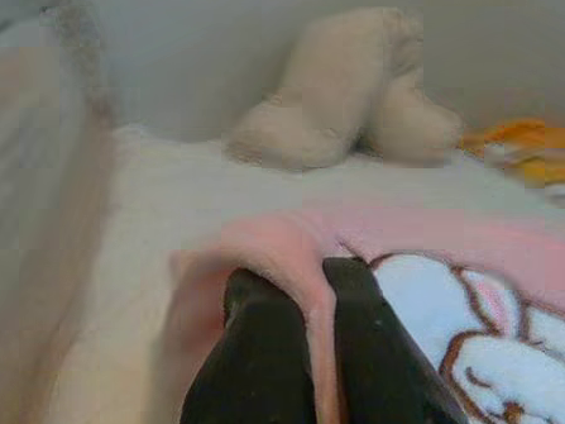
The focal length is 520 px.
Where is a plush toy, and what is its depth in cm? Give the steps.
Pixel: (343, 85)
Edge pixels: (338, 14), (346, 156)
Span in the image = sqrt((346 - 338)^2 + (156 - 14)^2) = 142 px
Physical span: about 28.6 cm
Distance from the camera = focal length * physical span / span in the image = 520 * 28.6 / 142 = 104.7 cm
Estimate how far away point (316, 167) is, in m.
0.971
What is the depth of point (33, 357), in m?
0.420
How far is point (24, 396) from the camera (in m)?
0.393
